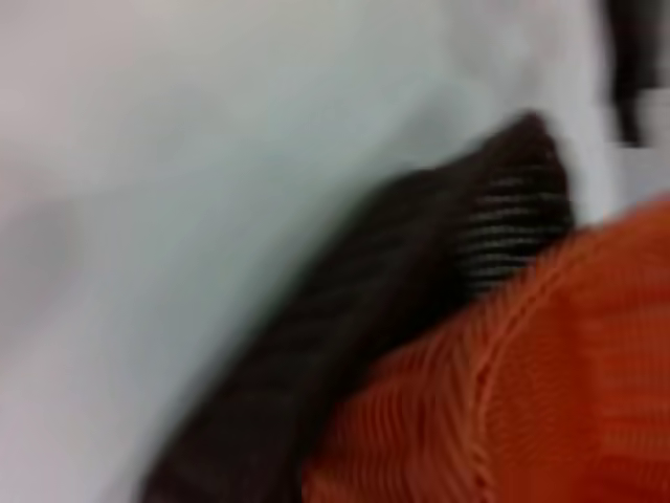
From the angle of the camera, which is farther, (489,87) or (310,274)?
(489,87)

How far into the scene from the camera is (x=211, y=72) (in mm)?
282

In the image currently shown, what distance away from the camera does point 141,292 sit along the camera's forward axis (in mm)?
264

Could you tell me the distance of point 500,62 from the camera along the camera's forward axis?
0.50m

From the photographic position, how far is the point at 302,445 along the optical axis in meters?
0.23

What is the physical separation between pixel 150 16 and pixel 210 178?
2.78 inches

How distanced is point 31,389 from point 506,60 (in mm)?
418

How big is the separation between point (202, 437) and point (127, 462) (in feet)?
0.11

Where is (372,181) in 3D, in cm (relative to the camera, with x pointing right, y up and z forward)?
(1.8, 4.3, 38.1)

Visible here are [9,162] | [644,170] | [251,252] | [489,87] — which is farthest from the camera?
[644,170]

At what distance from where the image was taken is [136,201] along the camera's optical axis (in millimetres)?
258

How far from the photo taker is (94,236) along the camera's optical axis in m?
0.25

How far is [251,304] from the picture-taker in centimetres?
31.3

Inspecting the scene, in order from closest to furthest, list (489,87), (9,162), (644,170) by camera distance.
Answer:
(9,162)
(489,87)
(644,170)

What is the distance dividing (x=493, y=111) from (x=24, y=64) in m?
0.36

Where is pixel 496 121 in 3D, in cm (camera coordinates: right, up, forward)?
(12.3, 10.5, 50.5)

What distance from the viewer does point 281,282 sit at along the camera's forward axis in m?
0.33

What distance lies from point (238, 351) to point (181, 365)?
0.03 m

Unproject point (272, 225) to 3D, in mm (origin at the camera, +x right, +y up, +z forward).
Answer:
(-35, 14, 320)

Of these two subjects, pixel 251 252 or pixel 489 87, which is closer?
pixel 251 252

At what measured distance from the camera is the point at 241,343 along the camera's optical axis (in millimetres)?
309

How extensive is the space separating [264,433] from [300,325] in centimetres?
6.2

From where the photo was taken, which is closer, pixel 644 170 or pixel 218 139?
pixel 218 139
